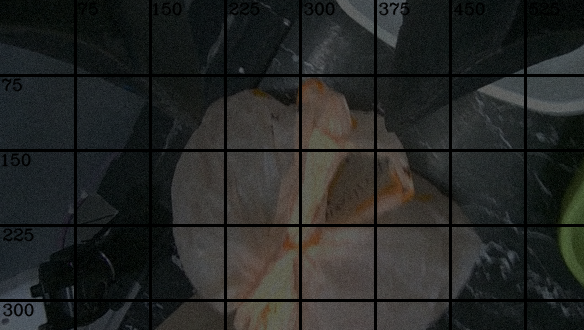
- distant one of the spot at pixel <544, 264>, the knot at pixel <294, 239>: the spot at pixel <544, 264>
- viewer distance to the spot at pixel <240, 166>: 28 centimetres
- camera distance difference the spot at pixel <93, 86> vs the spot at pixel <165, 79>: 43 centimetres
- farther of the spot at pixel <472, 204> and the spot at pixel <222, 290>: the spot at pixel <472, 204>
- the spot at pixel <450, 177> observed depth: 43 centimetres
